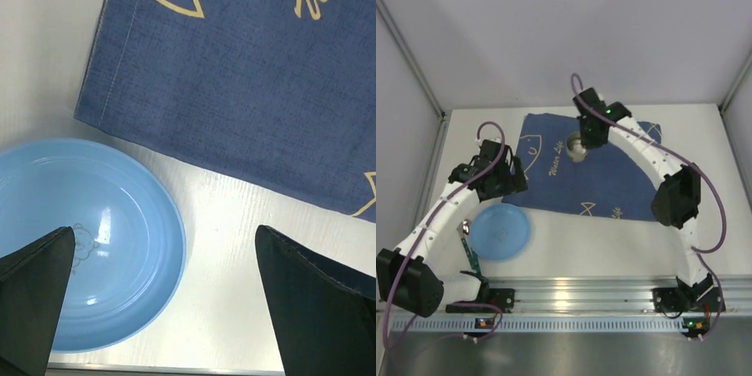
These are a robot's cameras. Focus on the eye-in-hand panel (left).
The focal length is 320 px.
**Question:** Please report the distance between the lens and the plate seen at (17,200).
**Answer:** Approx. 0.263m.

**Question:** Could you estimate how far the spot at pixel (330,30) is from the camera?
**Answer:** Approx. 0.278m.

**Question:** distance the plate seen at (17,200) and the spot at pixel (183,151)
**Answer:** Approx. 0.147m.

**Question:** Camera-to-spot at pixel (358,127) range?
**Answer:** Approx. 0.307m.

